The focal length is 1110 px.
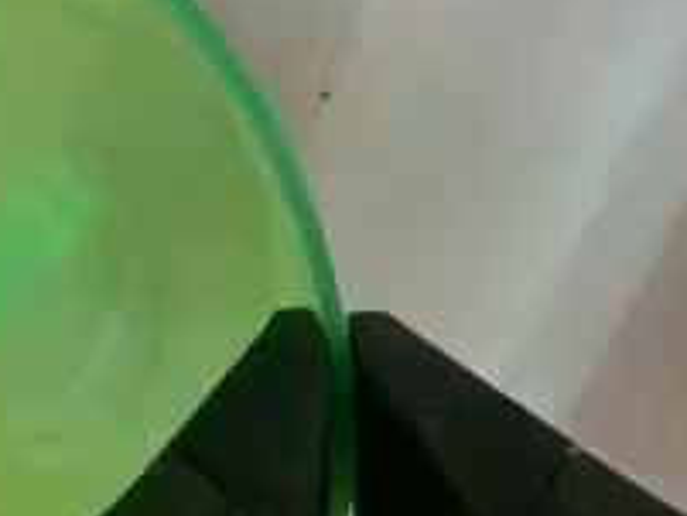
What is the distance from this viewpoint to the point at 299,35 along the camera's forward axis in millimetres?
198

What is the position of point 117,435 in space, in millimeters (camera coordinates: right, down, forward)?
(-31, 24, 150)

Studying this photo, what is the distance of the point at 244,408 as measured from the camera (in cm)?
8.2

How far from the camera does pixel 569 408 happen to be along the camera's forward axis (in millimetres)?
217

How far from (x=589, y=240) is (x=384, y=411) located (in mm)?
134

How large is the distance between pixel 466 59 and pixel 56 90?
8.7 cm

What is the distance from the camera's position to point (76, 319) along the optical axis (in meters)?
0.149

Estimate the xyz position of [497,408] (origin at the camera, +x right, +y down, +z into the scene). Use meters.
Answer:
(0.011, 0.011, 0.084)

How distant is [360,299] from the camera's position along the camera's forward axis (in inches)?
8.21

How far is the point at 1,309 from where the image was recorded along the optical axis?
14.8 cm

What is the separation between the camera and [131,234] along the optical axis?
0.481 feet

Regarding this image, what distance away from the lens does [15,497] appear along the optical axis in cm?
15.0

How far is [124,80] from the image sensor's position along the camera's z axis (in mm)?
141

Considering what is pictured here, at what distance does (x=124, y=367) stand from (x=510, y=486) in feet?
0.288

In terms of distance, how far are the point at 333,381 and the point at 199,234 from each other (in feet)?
0.189

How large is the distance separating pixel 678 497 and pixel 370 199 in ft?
0.272

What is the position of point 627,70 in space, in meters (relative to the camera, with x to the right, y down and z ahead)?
(0.052, -0.035, 0.207)

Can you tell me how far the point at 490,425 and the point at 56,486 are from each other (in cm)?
8.7
